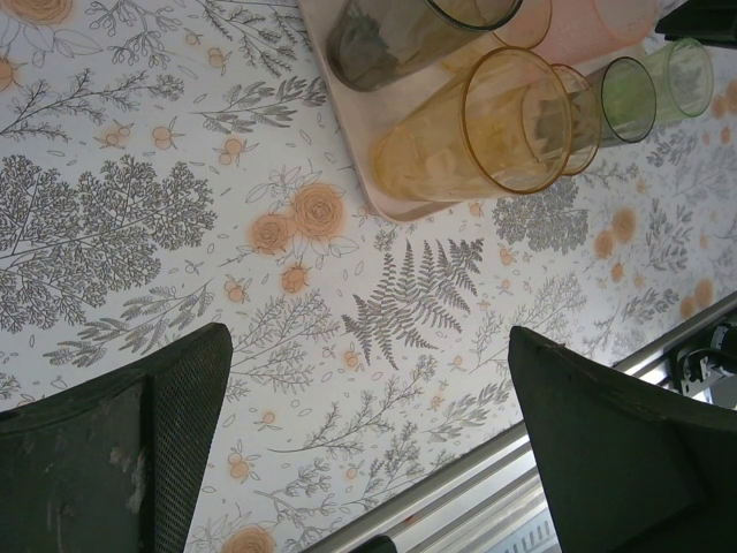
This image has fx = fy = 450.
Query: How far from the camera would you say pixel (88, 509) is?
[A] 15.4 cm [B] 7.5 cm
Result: [B]
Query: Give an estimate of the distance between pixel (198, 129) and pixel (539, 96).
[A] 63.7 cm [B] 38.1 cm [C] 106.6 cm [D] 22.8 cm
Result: [D]
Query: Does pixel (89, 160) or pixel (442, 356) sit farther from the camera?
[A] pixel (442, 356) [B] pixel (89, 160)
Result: [A]
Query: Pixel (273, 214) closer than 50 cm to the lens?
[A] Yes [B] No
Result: [A]
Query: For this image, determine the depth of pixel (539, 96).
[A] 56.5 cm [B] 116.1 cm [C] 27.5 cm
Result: [C]
